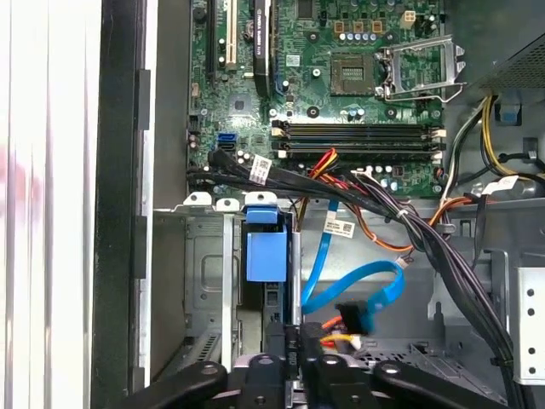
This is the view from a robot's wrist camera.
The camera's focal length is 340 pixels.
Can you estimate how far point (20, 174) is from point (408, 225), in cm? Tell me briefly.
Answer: It's about 37.9 cm.
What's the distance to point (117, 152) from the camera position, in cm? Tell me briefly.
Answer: Roughly 16.8 cm from the viewpoint.
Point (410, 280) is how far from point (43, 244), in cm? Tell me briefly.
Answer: 37.4 cm or so.
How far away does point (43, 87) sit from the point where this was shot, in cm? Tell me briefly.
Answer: Roughly 35.0 cm from the viewpoint.
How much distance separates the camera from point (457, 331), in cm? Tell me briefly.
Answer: That's 30.4 cm.
